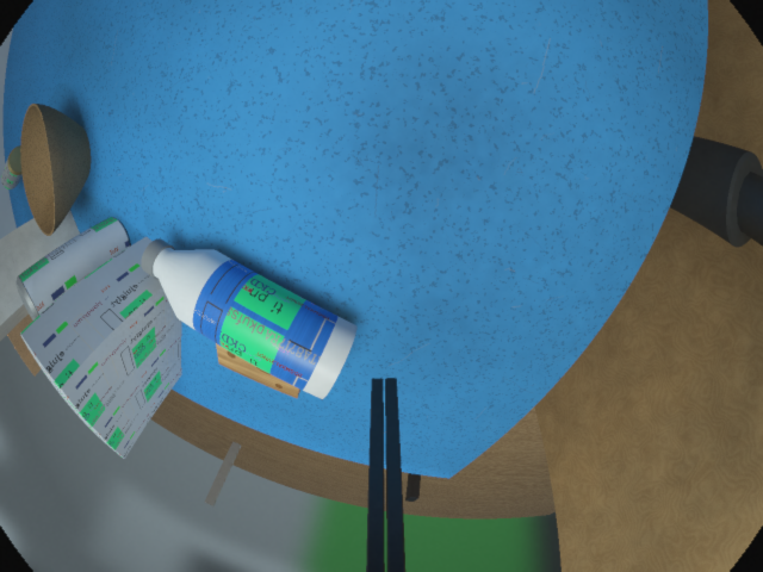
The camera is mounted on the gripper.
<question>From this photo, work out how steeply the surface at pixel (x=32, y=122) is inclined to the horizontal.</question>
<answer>roughly 68°</answer>
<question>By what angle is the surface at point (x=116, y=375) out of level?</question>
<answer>roughly 90°</answer>
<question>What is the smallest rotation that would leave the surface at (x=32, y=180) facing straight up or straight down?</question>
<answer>roughly 68°</answer>
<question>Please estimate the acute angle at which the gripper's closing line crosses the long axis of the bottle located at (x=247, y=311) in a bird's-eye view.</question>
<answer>roughly 28°</answer>
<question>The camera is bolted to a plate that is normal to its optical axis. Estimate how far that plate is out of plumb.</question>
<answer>roughly 58°</answer>
